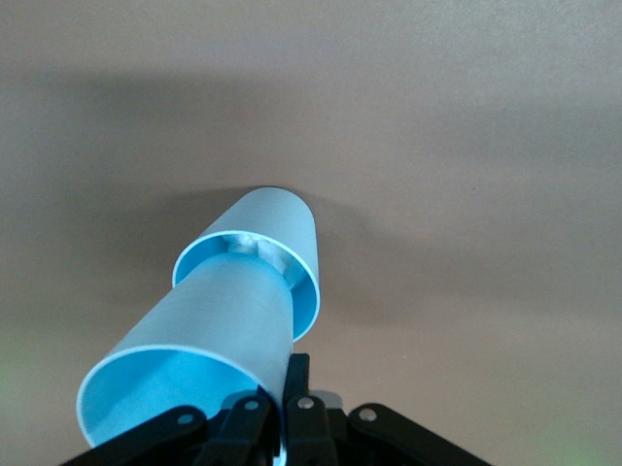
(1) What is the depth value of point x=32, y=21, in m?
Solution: 0.220 m
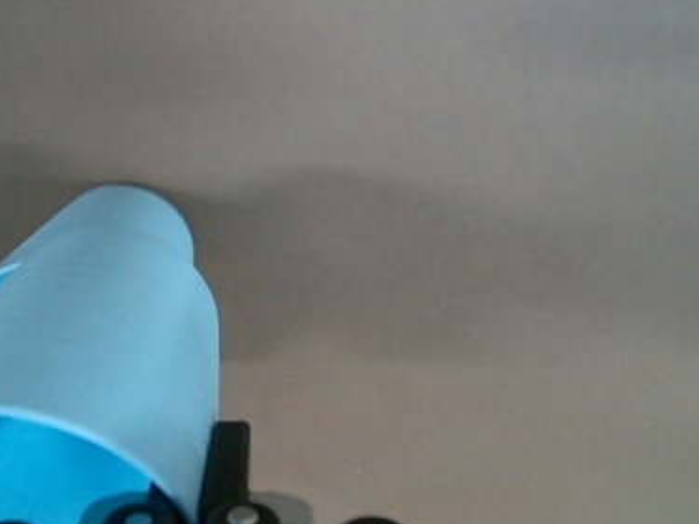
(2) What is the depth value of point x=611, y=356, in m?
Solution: 0.334 m
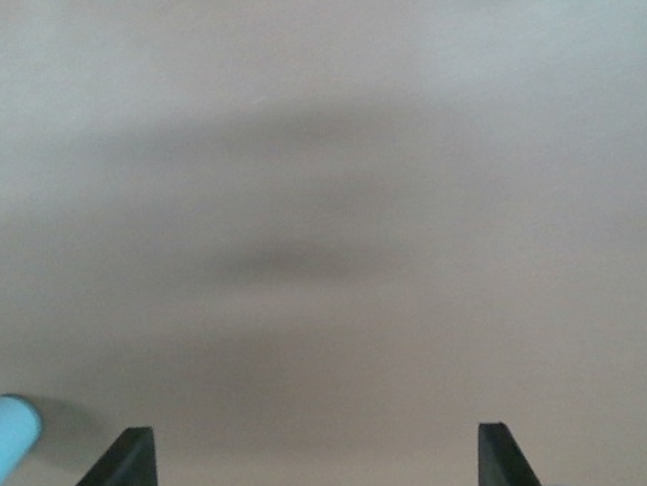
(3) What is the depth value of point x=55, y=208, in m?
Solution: 0.475 m
